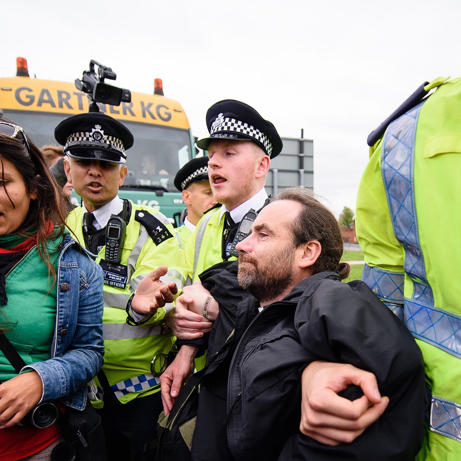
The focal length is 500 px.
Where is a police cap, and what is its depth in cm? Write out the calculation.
Location: (240, 127)
Opposite edges: (205, 115), (281, 139)
Apparent span = sqrt((281 - 205)^2 + (139 - 115)^2) = 80 px
Physical span: about 27.9 cm
Depth = focal length * physical span / apparent span = 500 * 27.9 / 80 = 174.4 cm
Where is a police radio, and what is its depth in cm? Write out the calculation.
Location: (114, 238)
Opposite edges: (112, 261), (116, 215)
Apparent span = sqrt((116 - 112)^2 + (261 - 215)^2) = 46 px
Physical span: about 16.5 cm
Depth = focal length * physical span / apparent span = 500 * 16.5 / 46 = 179.3 cm
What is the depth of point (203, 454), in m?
1.13
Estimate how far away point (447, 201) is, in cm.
85.7
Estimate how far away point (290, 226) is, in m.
1.22
